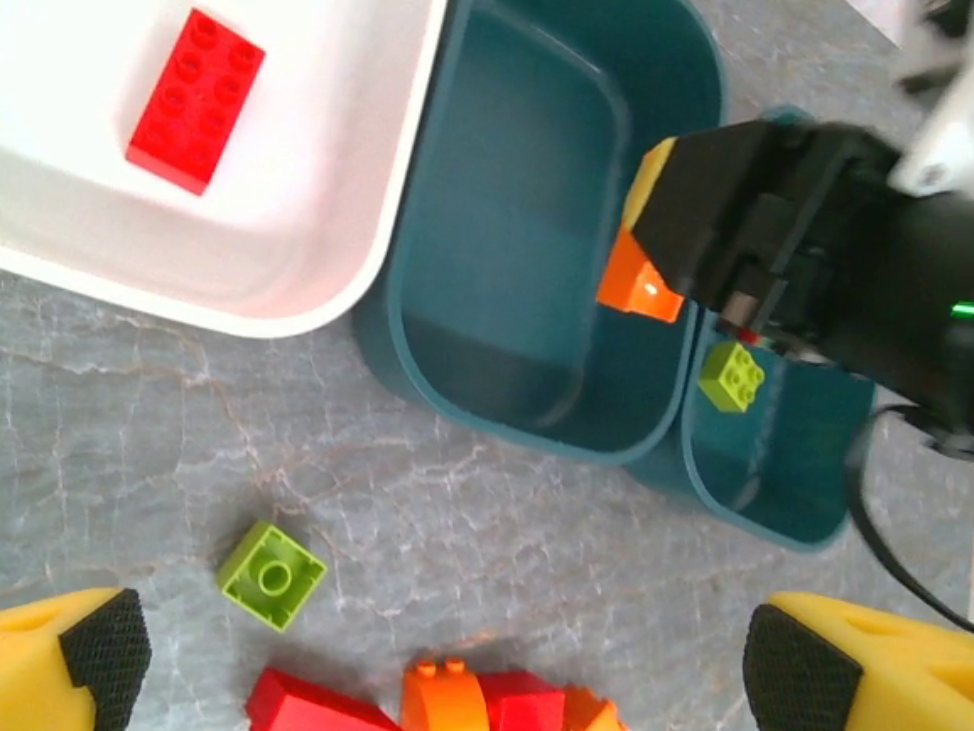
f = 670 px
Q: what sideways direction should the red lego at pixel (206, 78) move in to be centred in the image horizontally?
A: Right.
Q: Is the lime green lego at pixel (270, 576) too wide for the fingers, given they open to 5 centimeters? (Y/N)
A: N.
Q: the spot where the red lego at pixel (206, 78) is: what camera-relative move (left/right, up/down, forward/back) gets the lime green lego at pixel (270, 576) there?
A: Left 2.3 centimeters, up 20.1 centimeters, back 1.2 centimeters.
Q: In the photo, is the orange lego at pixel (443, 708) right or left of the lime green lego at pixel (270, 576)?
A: Right.
